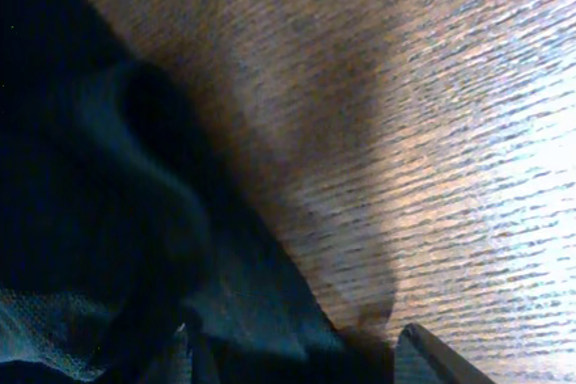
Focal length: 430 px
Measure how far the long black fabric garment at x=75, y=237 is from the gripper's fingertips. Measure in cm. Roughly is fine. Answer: 6 cm
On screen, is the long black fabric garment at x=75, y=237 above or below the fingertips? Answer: above
